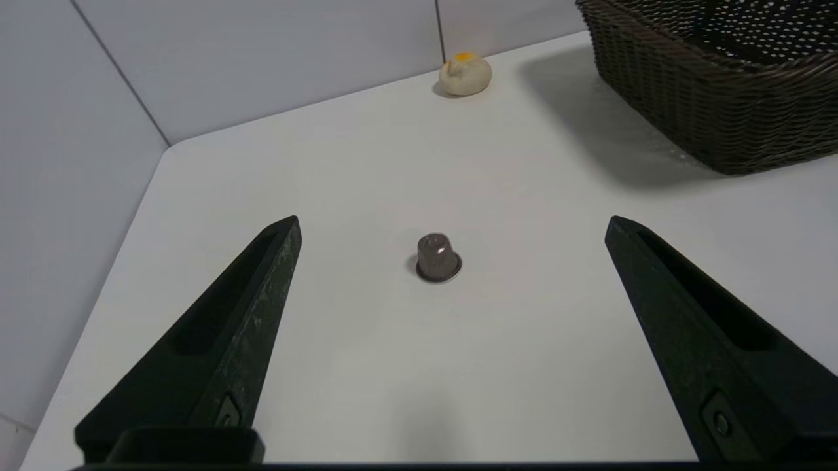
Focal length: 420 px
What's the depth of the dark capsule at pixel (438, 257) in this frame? 12.1 inches
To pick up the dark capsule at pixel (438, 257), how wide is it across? 1.3 inches
